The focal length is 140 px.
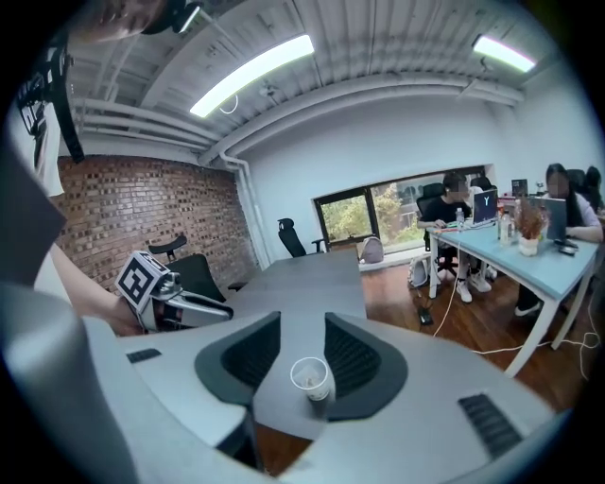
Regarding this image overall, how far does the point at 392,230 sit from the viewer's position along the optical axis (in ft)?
7.261

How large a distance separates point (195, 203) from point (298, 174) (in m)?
1.631

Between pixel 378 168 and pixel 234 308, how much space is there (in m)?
2.480

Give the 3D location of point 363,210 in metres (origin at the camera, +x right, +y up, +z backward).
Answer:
(1.032, 0.520, -2.296)

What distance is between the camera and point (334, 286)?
0.694 metres

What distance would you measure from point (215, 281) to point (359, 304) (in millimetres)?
1980

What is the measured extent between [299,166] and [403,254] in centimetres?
225.8

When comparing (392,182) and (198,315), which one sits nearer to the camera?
(198,315)

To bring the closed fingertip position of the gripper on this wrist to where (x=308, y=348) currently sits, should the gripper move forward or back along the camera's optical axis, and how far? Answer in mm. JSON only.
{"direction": "forward", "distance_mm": 267}

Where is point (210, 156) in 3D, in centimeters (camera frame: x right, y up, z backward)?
(-137.0, 125.3, -172.0)

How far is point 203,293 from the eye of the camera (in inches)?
41.13

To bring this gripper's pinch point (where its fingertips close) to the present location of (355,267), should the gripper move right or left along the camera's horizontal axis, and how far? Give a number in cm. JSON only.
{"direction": "right", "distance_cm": 32.8}

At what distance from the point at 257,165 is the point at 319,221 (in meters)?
1.501

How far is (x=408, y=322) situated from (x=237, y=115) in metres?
3.406

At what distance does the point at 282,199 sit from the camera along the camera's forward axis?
7.861ft

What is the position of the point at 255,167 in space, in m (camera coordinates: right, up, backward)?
(-0.854, 1.328, -2.360)

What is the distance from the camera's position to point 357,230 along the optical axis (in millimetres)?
2403

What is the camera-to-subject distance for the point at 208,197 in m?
1.931

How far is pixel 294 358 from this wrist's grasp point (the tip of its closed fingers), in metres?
0.378

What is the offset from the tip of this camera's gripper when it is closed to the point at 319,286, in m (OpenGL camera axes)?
(0.097, -0.190, -0.623)

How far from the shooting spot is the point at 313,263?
110.9cm

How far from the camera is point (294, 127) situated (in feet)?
6.642

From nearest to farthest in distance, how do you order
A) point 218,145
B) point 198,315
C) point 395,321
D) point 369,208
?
point 198,315 → point 395,321 → point 218,145 → point 369,208

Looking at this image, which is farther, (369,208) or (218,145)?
(369,208)

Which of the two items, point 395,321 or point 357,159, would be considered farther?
point 357,159

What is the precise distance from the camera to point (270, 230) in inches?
101.75

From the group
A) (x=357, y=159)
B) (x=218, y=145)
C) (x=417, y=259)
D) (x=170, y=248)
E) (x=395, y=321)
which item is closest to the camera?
(x=170, y=248)
